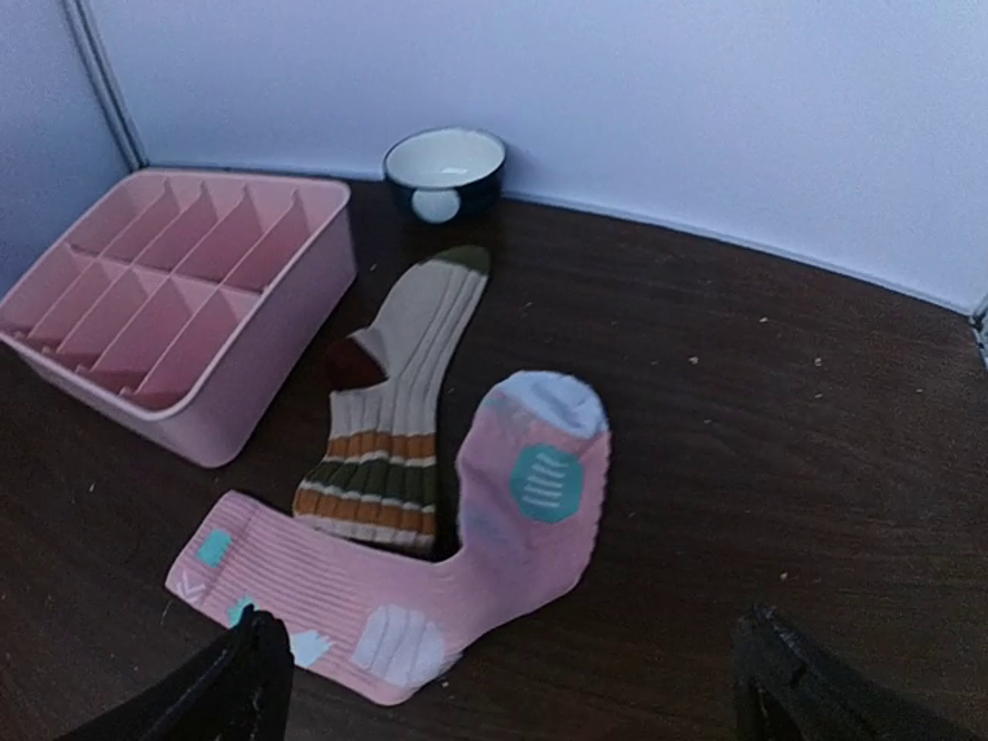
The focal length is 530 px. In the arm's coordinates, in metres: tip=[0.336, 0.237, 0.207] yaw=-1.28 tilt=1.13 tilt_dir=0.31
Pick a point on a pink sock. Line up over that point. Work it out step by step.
Pink sock: pixel (378, 621)
Spot straight below the gripper: (524, 708)
Error right in the picture ≈ -0.075 m
Error up in the picture ≈ 0.044 m
Picture right, in the arm's axes = (cos(yaw), sin(yaw)) = (cos(-1.28), sin(-1.28)) = (0.287, -0.958)
Picture up, in the arm's axes = (-sin(yaw), cos(yaw)) = (0.958, 0.287)
Move = error right × picture right + error up × picture up = -0.075 × (0.287, -0.958) + 0.044 × (0.958, 0.287) = (0.021, 0.084) m
Goal = tip + move = (0.336, 0.237) + (0.021, 0.084) = (0.357, 0.321) m
Length of the move = √(0.021² + 0.084²) = 0.087 m
Lined up already (within 0.02 m)? 0.087 ≥ 0.02, so no
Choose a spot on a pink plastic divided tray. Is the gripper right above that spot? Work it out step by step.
Pink plastic divided tray: pixel (179, 300)
Spot straight below the gripper: (524, 708)
Error right in the picture ≈ -0.270 m
Error up in the picture ≈ 0.268 m
Picture right, in the arm's axes = (cos(yaw), sin(yaw)) = (cos(-1.28), sin(-1.28)) = (0.287, -0.958)
Picture up, in the arm's axes = (-sin(yaw), cos(yaw)) = (0.958, 0.287)
Move = error right × picture right + error up × picture up = -0.270 × (0.287, -0.958) + 0.268 × (0.958, 0.287) = (0.179, 0.336) m
Goal = tip + move = (0.336, 0.237) + (0.179, 0.336) = (0.515, 0.573) m
Length of the move = √(0.179² + 0.336²) = 0.381 m
Lined up (within 0.02 m)? 0.381 ≥ 0.02, so no
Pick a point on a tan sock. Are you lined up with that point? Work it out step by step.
Tan sock: pixel (372, 490)
Spot straight below the gripper: (524, 708)
Error right in the picture ≈ -0.086 m
Error up in the picture ≈ 0.122 m
Picture right, in the arm's axes = (cos(yaw), sin(yaw)) = (cos(-1.28), sin(-1.28)) = (0.287, -0.958)
Picture up, in the arm's axes = (-sin(yaw), cos(yaw)) = (0.958, 0.287)
Move = error right × picture right + error up × picture up = -0.086 × (0.287, -0.958) + 0.122 × (0.958, 0.287) = (0.092, 0.117) m
Goal = tip + move = (0.336, 0.237) + (0.092, 0.117) = (0.428, 0.354) m
Length of the move = √(0.092² + 0.117²) = 0.149 m
Lined up (within 0.02 m)? 0.149 ≥ 0.02, so no
